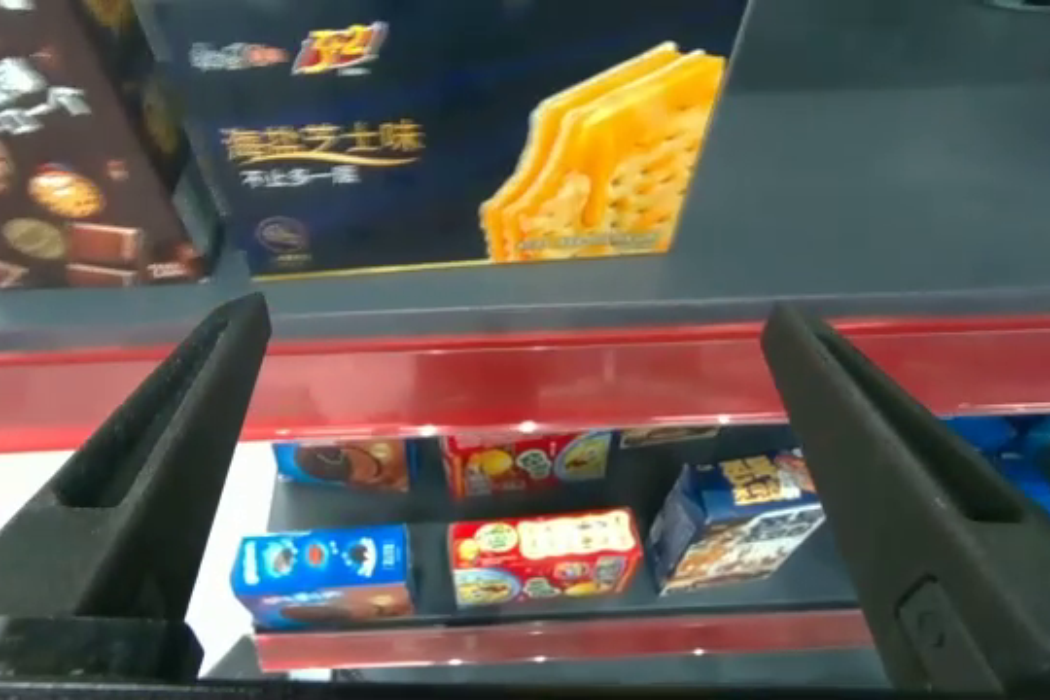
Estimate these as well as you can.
Q1. Relative to the dark blue cracker box at <315, 576>, is the camera's pointing error a rightward one?
A1. Yes

Q2. To set a cup down as far from the dark blue cracker box at <315, 576> as possible, which side of the image should it go on, right or left?
A2. Right

